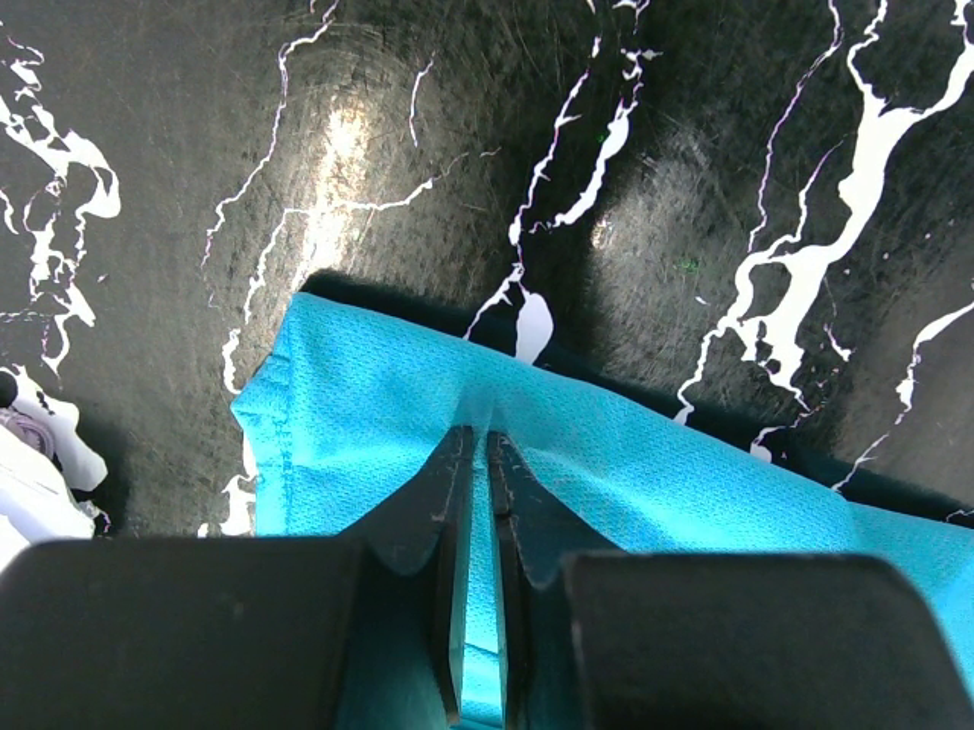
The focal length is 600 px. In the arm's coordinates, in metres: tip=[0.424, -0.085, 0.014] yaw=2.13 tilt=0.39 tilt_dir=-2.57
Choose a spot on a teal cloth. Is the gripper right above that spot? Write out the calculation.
Teal cloth: pixel (685, 487)
Spot straight below the gripper: (481, 447)
Gap right in the image ~ 0.048 m
Gap up in the image ~ -0.002 m
Image right, in the arm's axes = (cos(yaw), sin(yaw)) = (cos(2.13), sin(2.13)) = (-0.531, 0.848)
Image up, in the arm's axes = (-sin(yaw), cos(yaw)) = (-0.848, -0.531)
Move = gap right * image right + gap up * image up = 0.048 * (-0.531, 0.848) + (-0.002) * (-0.848, -0.531) = (-0.024, 0.042) m
New position = tip + move = (0.424, -0.085) + (-0.024, 0.042) = (0.400, -0.043) m
Length of the move = sqrt((-0.024)**2 + 0.042**2) = 0.048 m
Lined up (within 0.02 m)? 0.048 >= 0.02, so no
